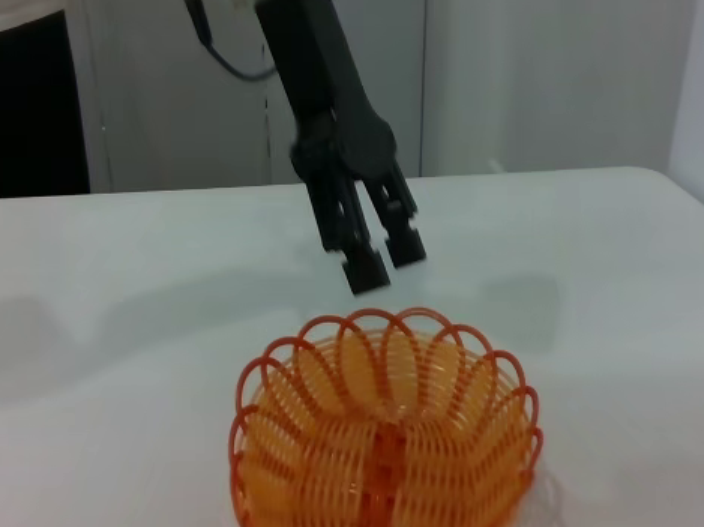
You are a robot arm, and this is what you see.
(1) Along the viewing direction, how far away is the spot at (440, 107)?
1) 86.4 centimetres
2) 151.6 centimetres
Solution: 2
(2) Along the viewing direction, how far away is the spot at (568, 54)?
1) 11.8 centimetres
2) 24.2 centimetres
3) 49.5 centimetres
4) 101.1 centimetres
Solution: 4
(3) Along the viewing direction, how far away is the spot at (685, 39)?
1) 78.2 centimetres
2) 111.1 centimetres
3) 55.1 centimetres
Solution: 1
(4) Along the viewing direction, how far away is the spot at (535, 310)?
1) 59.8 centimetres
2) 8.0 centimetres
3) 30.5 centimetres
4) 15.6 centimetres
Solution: 1
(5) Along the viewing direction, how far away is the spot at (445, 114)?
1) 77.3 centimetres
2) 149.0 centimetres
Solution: 2
